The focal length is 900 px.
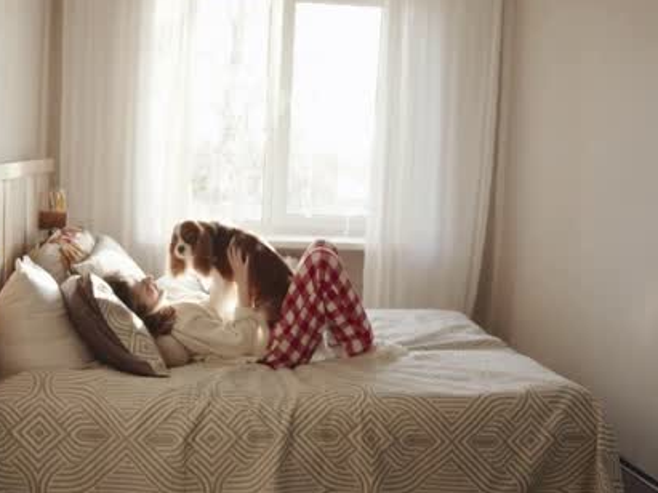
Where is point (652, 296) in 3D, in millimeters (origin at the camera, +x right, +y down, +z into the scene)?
(1102, 173, 3159)

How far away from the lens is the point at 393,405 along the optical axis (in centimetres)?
233

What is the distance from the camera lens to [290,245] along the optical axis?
4217mm

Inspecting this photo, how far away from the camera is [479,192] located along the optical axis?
4274 millimetres

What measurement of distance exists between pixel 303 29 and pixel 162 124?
81 cm

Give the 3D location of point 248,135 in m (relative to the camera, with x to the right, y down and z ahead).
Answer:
(-0.37, -0.52, 4.14)

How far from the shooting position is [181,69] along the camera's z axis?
12.9 feet

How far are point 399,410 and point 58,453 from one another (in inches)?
34.0

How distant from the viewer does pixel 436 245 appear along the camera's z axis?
14.0ft

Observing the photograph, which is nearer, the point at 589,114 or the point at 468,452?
the point at 468,452

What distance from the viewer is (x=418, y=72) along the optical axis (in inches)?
164

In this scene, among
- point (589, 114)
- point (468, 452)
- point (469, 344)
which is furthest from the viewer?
point (589, 114)

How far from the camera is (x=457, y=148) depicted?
4227 mm

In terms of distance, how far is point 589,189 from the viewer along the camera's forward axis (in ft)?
11.9

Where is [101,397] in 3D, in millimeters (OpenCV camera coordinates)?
(-568, 379, 2208)

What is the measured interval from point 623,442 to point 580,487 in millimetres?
1007

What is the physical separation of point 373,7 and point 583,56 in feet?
3.42

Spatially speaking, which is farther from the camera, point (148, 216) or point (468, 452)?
point (148, 216)

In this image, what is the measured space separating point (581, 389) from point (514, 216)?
1.90m

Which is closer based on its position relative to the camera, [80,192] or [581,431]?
[581,431]

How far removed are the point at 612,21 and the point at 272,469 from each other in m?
2.27

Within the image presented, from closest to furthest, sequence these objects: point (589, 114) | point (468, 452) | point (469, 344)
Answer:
point (468, 452) < point (469, 344) < point (589, 114)

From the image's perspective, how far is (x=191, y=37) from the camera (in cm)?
395
